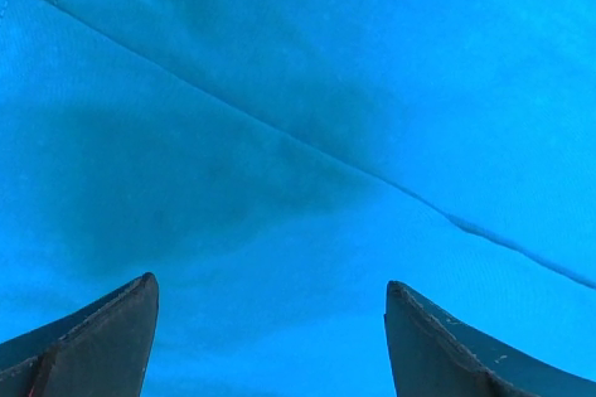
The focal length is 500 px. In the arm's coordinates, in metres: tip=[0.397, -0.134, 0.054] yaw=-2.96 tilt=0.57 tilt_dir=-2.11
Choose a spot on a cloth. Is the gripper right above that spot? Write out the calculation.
Cloth: at (289, 120)
Going straight down, the gripper lands at: (231, 233)
Gap right in the picture: about 0.023 m
Gap up in the picture: about 0.041 m
Picture right, in the arm's axes = (cos(yaw), sin(yaw)) = (cos(-2.96), sin(-2.96)) = (-0.984, -0.181)
Picture up, in the arm's axes = (-sin(yaw), cos(yaw)) = (0.181, -0.984)
Move = gap right * picture right + gap up * picture up = 0.023 * (-0.984, -0.181) + 0.041 * (0.181, -0.984) = (-0.015, -0.045) m
Goal = tip + move = (0.397, -0.134) + (-0.015, -0.045) = (0.382, -0.179) m
Distance to move = sqrt((-0.015)^2 + (-0.045)^2) = 0.047 m
Lined up (within 0.02 m)? 0.047 >= 0.02, so no
